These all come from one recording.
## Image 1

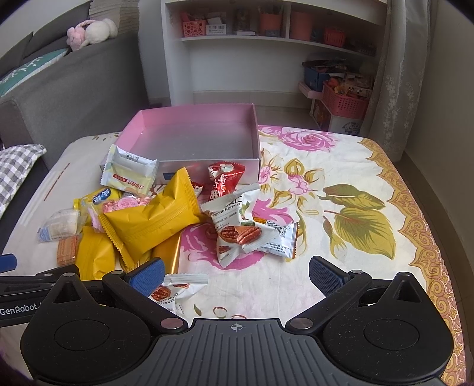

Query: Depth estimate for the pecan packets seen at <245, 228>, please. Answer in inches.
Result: Approx. 8.8 inches
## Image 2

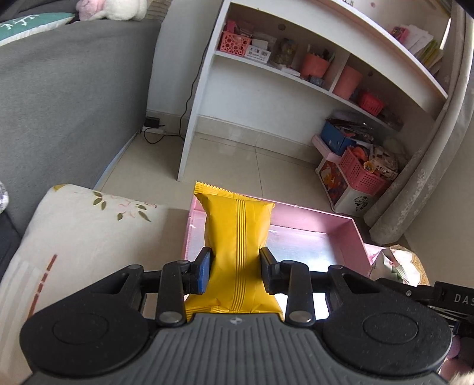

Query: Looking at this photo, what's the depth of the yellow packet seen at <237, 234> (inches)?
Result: Approx. 5.2 inches
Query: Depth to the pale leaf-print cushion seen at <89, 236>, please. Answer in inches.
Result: Approx. 8.5 inches
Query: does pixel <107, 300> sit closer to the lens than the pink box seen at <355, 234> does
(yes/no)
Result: Yes
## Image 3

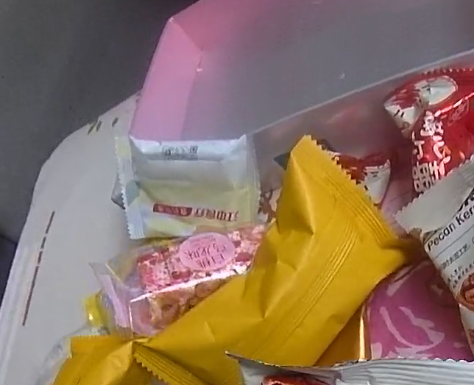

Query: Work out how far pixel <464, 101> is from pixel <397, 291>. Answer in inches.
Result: Approx. 3.5 inches
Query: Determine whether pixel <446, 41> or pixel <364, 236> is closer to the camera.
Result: Pixel <364, 236>
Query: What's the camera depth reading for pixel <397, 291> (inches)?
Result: Approx. 9.1 inches
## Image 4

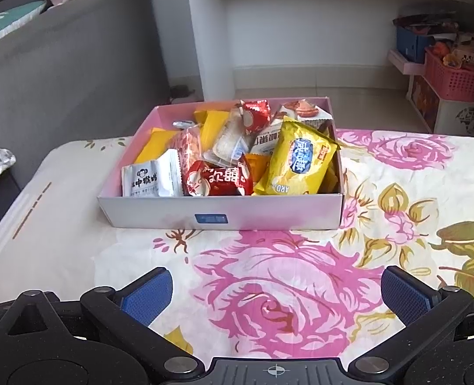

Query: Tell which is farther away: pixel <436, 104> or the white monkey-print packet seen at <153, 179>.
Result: Pixel <436, 104>
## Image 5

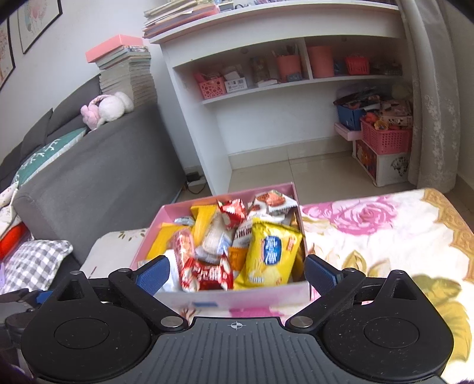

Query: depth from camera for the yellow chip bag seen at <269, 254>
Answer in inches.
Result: Approx. 9.1 inches
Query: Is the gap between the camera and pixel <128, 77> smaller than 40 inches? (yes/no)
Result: Yes
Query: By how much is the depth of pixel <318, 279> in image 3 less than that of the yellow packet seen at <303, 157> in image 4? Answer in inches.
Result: 3.4 inches
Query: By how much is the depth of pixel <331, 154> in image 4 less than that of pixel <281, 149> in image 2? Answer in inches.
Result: 33.7 inches
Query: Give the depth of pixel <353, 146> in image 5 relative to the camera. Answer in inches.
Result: Approx. 41.0 inches
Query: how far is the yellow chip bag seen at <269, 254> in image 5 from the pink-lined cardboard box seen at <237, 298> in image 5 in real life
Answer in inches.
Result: Approx. 2.4 inches
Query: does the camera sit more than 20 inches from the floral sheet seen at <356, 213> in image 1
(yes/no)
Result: No
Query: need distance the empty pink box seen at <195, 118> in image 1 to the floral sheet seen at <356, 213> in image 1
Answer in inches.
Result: Approx. 14.2 inches
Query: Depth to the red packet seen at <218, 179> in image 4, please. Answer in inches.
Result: Approx. 11.7 inches
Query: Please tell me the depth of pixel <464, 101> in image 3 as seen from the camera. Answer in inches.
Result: Approx. 8.7 inches
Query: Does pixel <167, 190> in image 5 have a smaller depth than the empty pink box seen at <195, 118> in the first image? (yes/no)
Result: No
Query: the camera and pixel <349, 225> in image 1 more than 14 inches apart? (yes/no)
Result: No
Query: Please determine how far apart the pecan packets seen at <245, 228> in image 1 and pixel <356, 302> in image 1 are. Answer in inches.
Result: Approx. 6.2 inches
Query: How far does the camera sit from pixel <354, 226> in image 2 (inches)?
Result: Approx. 11.9 inches
